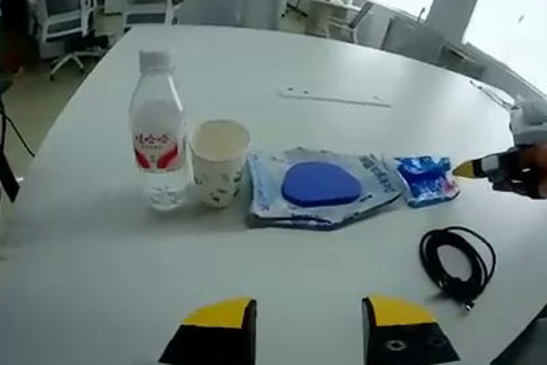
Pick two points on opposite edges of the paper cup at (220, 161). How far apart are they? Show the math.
True size: about 9.6 cm
Endpoints: (220, 120), (220, 207)
Apparent size = 207 - 120 = 87 px
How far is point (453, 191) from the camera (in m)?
0.45
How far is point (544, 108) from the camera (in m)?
0.30
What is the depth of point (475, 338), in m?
0.25
